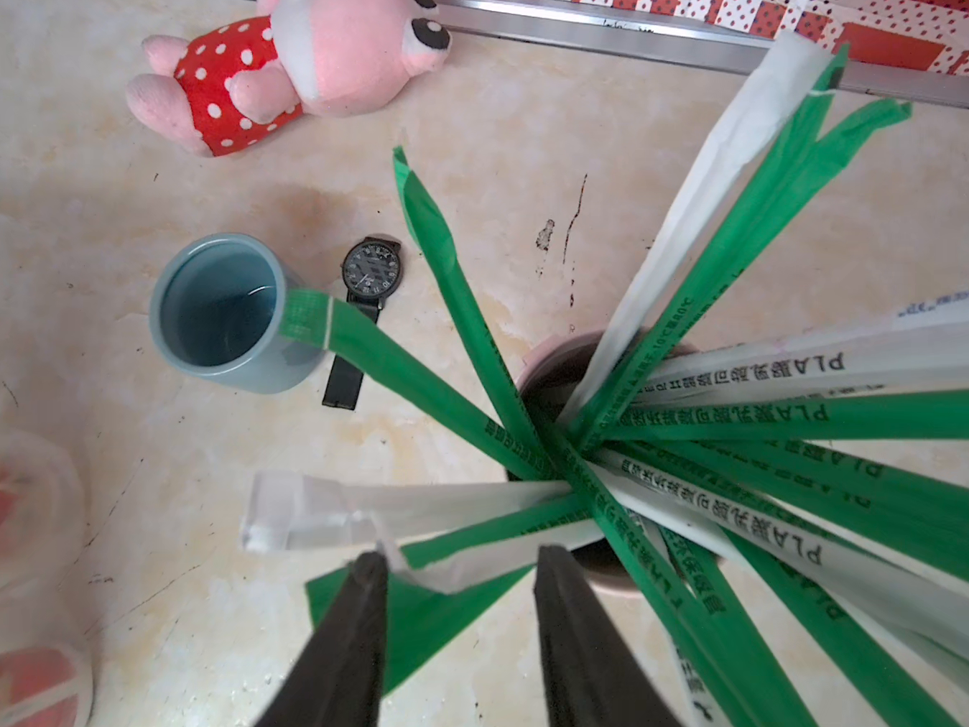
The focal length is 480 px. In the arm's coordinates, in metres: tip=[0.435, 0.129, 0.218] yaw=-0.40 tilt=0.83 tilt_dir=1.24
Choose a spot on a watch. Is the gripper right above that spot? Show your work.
Watch: at (369, 276)
Spot straight below the gripper: (484, 541)
Offset right in the image ≈ -0.075 m
Offset up in the image ≈ 0.154 m
Image right, in the arm's axes = (cos(yaw), sin(yaw)) = (cos(-0.40), sin(-0.40)) = (0.921, -0.389)
Image up, in the arm's axes = (-sin(yaw), cos(yaw)) = (0.389, 0.921)
Move = offset right · image right + offset up · image up = -0.075 · (0.921, -0.389) + 0.154 · (0.389, 0.921) = (-0.009, 0.171) m
New position = tip + move = (0.435, 0.129) + (-0.009, 0.171) = (0.426, 0.300) m
Distance to move = √((-0.009)² + 0.171²) = 0.171 m
Lined up (within 0.02 m)? 0.171 ≥ 0.02, so no
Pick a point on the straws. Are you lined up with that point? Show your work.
Straws: at (807, 417)
Spot straight below the gripper: (484, 541)
Offset right in the image ≈ 0.102 m
Offset up in the image ≈ 0.040 m
Image right, in the arm's axes = (cos(yaw), sin(yaw)) = (cos(-0.40), sin(-0.40)) = (0.921, -0.389)
Image up, in the arm's axes = (-sin(yaw), cos(yaw)) = (0.389, 0.921)
Move = offset right · image right + offset up · image up = 0.102 · (0.921, -0.389) + 0.040 · (0.389, 0.921) = (0.110, -0.003) m
New position = tip + move = (0.435, 0.129) + (0.110, -0.003) = (0.545, 0.126) m
Distance to move = √(0.110² + (-0.003)²) = 0.110 m
Lined up (within 0.02 m)? 0.110 ≥ 0.02, so no
